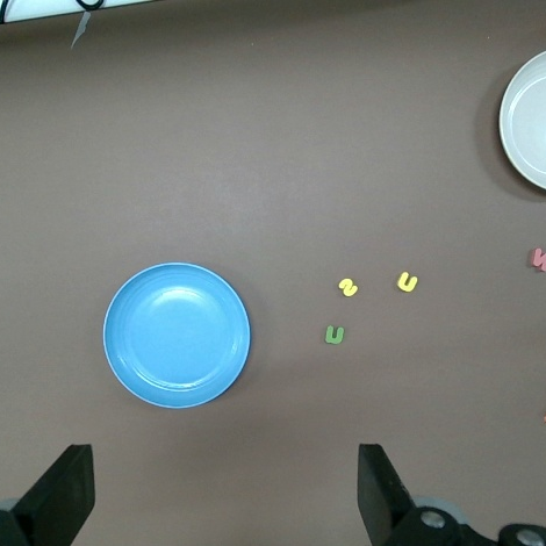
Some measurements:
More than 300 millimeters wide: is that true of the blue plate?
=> No.
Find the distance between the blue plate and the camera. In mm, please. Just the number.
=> 626
